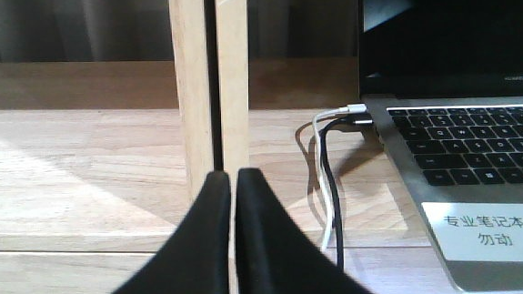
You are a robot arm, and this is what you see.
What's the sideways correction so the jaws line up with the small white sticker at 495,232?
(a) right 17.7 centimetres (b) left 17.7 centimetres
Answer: (a)
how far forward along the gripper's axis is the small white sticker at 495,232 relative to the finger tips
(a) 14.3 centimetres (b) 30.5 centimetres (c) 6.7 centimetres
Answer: (a)
